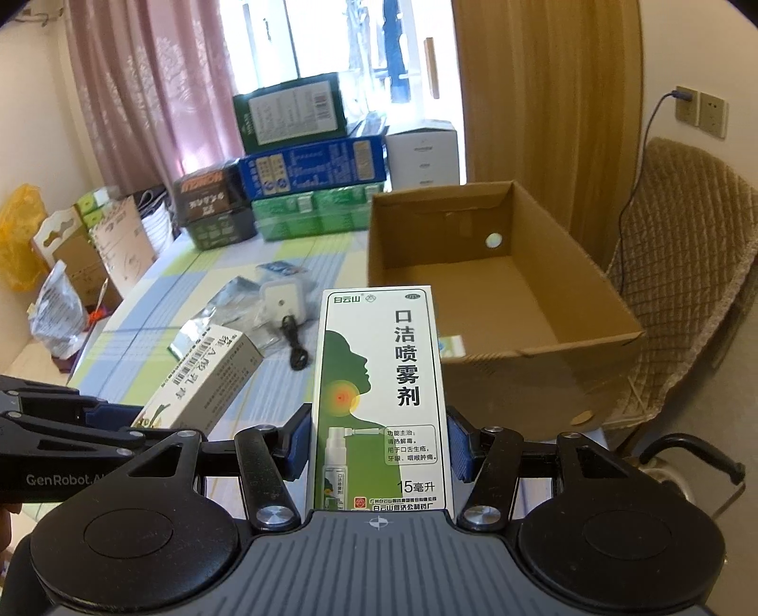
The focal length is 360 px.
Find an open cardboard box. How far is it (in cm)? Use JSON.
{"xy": [592, 303], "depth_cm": 28.5}
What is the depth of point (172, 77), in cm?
112.5
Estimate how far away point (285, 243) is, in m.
0.669
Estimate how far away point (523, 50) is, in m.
0.541
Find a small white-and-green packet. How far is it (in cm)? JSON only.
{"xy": [450, 345], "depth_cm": 37.1}
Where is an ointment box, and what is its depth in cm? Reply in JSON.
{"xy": [209, 375], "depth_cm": 17.9}
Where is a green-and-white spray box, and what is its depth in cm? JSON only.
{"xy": [384, 389], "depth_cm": 12.8}
